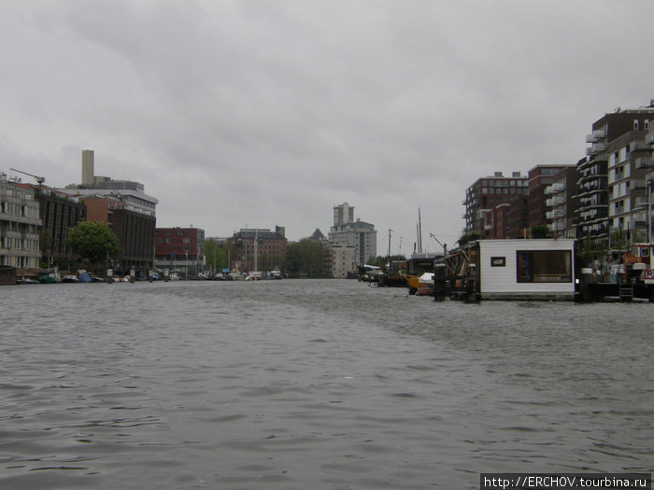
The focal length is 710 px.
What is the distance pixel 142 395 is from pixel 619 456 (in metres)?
7.49

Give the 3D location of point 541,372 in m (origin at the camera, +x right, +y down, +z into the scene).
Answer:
(4.50, 2.68, 14.98)

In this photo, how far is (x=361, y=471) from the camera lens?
7.61 metres

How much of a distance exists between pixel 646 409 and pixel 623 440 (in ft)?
7.56

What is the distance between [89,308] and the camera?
136ft

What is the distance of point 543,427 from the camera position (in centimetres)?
969

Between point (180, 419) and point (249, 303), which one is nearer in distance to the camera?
point (180, 419)

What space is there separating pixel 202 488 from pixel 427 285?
63.0 m

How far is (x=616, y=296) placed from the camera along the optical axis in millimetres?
56938

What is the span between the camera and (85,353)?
18062 mm

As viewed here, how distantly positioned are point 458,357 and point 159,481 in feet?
38.5

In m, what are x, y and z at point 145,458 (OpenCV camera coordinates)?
(-2.05, 2.41, 8.05)

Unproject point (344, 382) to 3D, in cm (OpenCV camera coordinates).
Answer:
(33, 261, 1357)

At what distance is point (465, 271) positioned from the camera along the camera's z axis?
199 ft

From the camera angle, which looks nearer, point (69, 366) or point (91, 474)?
point (91, 474)

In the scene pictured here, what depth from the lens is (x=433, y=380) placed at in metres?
13.9

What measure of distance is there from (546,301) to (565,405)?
143 ft

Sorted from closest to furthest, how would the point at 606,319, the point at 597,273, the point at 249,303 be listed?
the point at 606,319
the point at 249,303
the point at 597,273

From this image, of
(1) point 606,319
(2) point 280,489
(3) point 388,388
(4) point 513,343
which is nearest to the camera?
(2) point 280,489

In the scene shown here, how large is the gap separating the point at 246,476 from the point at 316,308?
36.5 meters

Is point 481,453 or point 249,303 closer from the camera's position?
point 481,453

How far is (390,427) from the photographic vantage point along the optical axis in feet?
31.7

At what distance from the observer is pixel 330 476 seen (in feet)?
24.4
